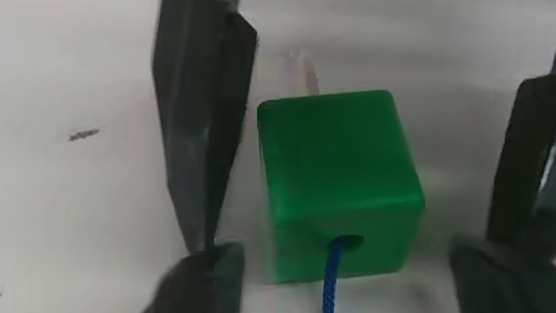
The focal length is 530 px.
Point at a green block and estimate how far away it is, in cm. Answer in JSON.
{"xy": [341, 173], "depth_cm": 9.8}
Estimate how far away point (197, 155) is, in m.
0.102
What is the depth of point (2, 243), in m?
0.123
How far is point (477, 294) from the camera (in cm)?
8.5
